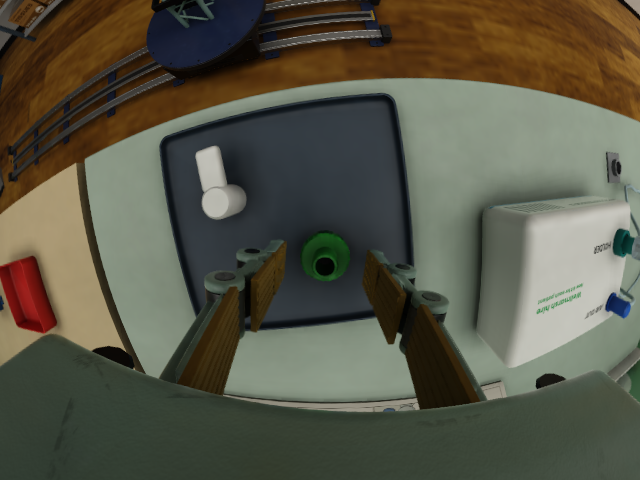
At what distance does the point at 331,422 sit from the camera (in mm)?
26

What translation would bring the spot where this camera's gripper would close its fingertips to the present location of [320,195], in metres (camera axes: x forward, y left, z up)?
(0.045, 0.004, 0.067)

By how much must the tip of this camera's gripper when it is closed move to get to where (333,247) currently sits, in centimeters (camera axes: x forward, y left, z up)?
(3.7, -0.8, 1.8)

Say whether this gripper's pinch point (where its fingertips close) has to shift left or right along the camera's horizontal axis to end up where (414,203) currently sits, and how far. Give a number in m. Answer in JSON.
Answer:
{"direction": "right", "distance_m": 0.090}

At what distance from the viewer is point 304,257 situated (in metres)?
0.238

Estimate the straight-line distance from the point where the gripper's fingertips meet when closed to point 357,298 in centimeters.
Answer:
8.3

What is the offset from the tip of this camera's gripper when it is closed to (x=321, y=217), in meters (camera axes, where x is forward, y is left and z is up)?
(0.050, 0.003, 0.046)

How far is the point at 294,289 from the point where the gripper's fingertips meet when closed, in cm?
7.7

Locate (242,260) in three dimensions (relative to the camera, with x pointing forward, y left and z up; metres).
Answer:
(0.165, 0.050, -0.013)

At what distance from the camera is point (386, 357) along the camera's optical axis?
286mm

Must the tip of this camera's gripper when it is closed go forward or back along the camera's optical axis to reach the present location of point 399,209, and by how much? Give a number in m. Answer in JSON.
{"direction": "forward", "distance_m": 0.046}

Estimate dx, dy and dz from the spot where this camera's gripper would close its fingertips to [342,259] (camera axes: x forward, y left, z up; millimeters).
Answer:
(39, -16, 7)

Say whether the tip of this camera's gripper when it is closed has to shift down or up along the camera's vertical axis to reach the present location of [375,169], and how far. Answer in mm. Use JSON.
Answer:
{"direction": "up", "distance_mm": 91}

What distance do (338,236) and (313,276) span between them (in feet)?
0.143

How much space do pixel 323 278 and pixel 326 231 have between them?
4.7cm

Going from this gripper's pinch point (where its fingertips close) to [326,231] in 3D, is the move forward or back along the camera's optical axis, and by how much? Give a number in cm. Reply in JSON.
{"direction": "forward", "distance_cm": 4.4}

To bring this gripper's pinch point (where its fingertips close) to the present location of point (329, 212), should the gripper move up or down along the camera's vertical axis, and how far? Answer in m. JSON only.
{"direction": "up", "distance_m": 0.051}

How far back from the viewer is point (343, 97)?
214 millimetres

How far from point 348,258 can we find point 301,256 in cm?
4.3

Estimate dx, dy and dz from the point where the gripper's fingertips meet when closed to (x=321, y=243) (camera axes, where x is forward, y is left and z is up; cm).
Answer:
(3.6, 0.3, 2.2)
